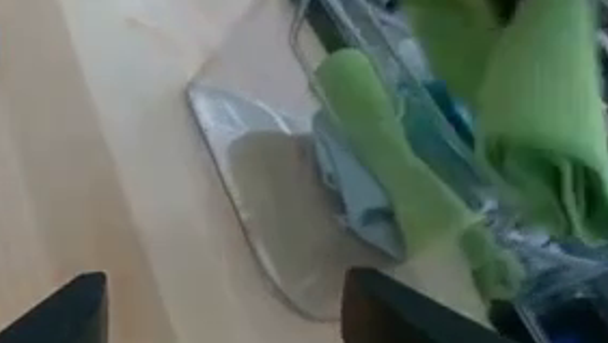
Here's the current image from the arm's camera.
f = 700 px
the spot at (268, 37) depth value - 353 mm.
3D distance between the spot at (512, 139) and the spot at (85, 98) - 176 mm.
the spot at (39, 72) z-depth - 282 mm.
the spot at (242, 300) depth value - 293 mm.
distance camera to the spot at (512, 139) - 295 mm.
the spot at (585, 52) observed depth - 299 mm.
